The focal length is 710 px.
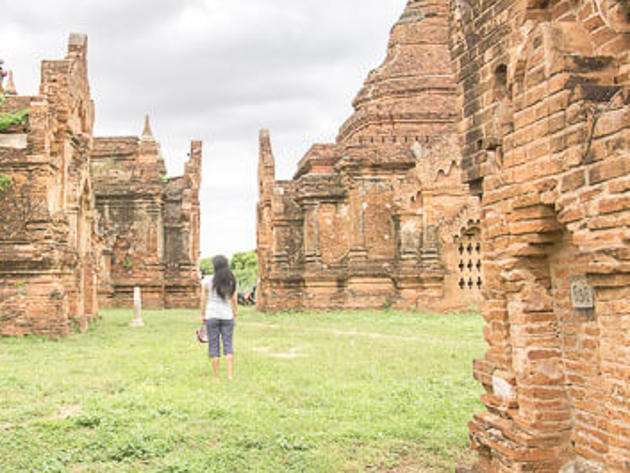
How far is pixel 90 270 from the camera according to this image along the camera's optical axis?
19.7 m

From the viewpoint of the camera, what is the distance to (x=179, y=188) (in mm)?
32196

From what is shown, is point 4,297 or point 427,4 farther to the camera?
point 427,4

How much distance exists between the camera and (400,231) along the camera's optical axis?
24.0 meters

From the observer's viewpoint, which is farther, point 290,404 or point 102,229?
point 102,229

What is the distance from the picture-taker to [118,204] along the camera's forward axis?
2802 centimetres

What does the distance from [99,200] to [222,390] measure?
64.7ft

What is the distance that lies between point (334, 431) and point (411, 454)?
0.94 metres

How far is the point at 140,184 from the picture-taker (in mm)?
28025

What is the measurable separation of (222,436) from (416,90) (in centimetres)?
2218

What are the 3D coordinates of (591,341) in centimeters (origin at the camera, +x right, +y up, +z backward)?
(146, -57, -420)

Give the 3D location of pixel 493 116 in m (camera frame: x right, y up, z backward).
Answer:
(1.26, 0.88, -5.53)

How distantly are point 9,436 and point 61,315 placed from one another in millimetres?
8751

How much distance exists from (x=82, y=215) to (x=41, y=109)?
15.1 ft

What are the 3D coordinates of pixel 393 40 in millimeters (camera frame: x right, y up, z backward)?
(2931, 7910, -29480)

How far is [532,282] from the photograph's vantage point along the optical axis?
15.8 feet

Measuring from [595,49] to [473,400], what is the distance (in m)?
6.26

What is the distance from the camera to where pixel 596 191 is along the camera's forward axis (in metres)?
3.73

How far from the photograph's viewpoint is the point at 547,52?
4.18 meters

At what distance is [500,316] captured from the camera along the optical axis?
17.4ft

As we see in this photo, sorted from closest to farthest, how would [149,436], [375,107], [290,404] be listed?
[149,436], [290,404], [375,107]

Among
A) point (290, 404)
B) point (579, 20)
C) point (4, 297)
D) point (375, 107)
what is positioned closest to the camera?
point (579, 20)

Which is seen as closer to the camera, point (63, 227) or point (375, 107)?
point (63, 227)
